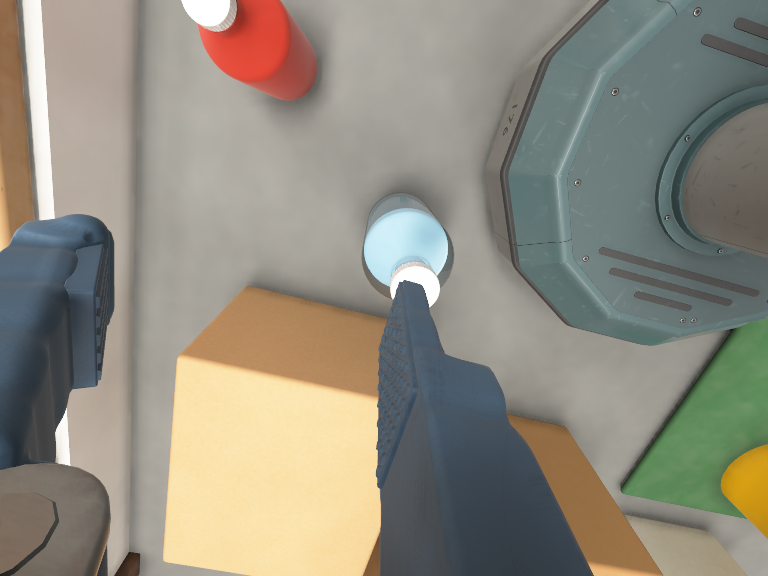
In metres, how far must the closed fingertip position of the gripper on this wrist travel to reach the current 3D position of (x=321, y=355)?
0.422

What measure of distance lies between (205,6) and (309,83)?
0.251 metres

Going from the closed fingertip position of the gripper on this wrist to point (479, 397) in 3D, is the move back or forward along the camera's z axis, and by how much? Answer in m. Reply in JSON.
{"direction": "back", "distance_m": 0.067}

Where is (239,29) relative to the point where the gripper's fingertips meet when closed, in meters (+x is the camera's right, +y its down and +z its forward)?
(-0.141, -0.260, 0.202)

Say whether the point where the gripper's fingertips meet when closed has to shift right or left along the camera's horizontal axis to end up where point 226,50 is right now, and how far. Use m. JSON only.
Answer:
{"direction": "left", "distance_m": 0.163}

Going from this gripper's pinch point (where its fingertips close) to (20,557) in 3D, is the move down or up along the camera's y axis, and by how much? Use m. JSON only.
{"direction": "down", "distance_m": 0.017}

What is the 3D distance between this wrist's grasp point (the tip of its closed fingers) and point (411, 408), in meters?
0.068

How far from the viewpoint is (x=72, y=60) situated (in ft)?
1.476

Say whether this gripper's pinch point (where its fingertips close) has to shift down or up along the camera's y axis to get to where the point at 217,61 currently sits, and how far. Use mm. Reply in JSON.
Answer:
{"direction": "up", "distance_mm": 258}

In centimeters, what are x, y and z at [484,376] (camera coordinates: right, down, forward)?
(2.4, 2.1, 8.4)

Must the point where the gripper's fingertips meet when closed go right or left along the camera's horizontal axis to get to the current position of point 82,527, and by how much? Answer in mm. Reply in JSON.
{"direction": "left", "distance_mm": 35}

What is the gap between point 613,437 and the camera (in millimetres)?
847

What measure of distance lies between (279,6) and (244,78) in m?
0.081

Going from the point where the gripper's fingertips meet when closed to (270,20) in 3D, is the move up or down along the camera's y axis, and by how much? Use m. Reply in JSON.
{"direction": "up", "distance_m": 0.285}

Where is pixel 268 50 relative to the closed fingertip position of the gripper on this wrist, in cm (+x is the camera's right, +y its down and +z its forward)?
(-12.4, -26.3, 23.7)

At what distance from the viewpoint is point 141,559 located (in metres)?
0.996

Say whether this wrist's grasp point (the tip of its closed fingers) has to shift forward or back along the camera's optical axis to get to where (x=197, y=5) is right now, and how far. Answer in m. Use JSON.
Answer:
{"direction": "forward", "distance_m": 0.162}

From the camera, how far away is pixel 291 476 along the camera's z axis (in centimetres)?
53.4

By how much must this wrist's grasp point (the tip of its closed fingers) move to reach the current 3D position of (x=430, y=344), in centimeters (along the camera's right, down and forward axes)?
(1.1, 0.4, -4.9)

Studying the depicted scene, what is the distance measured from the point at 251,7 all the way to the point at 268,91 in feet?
0.432
